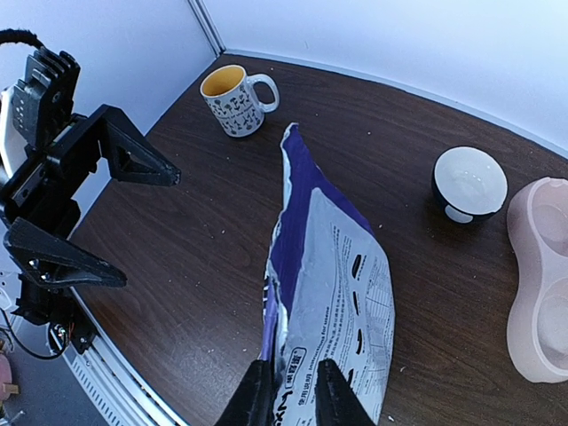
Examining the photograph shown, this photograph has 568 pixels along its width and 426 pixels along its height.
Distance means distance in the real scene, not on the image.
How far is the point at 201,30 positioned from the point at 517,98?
0.795 meters

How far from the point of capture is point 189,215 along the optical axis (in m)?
0.526

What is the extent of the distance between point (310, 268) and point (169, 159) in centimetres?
54.7

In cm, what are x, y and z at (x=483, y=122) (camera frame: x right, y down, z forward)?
(36.3, -16.4, 46.5)

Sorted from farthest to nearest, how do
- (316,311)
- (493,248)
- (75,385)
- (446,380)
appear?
(75,385) → (493,248) → (446,380) → (316,311)

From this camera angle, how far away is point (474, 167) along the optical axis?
0.389m

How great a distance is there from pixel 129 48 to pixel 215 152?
363mm

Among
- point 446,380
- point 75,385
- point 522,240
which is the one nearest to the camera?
point 446,380

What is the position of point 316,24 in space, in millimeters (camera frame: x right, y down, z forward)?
(59, -397, 556)

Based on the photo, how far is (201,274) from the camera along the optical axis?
0.467 m

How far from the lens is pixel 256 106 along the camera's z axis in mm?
543

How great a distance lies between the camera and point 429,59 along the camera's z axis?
47.3cm

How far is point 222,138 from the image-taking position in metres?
0.593

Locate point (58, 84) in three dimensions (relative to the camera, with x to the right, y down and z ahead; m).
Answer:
(-0.120, -0.066, 0.115)

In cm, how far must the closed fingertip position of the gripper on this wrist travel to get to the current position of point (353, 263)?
11.9

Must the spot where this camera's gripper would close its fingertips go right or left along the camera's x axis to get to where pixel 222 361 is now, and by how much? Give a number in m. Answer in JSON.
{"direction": "left", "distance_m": 0.098}

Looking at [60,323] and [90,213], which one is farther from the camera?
[90,213]

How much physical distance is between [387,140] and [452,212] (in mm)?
188

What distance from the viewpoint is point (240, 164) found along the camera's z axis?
1.798 feet

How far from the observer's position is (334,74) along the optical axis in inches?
23.83

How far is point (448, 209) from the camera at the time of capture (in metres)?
0.365

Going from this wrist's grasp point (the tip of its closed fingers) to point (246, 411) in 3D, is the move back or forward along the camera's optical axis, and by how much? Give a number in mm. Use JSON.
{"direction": "back", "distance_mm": 30}

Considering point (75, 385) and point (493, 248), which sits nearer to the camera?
point (493, 248)

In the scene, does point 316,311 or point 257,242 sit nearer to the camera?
point 316,311

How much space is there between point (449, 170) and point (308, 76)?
0.381m

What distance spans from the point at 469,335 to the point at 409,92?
17.83 inches

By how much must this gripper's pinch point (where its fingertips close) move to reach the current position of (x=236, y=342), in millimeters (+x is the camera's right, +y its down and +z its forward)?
(-77, 135, 311)
